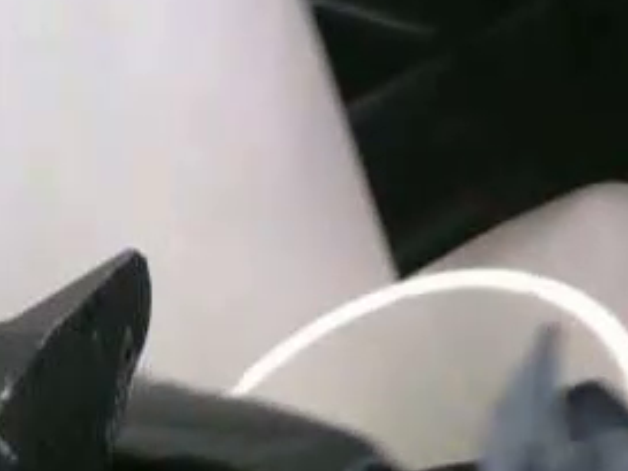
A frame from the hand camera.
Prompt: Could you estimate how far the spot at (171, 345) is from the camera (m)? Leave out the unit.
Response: 0.775

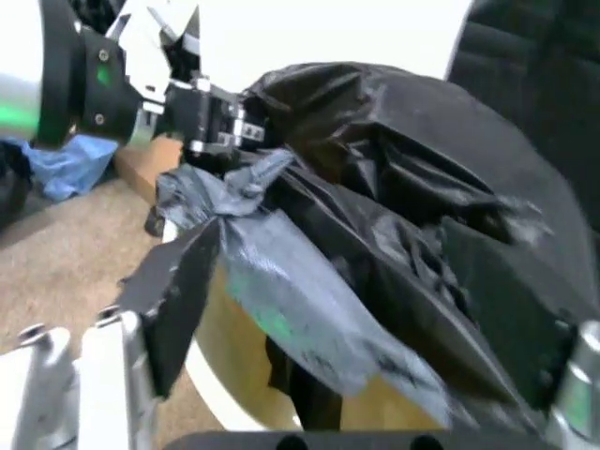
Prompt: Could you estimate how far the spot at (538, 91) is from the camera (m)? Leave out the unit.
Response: 0.350

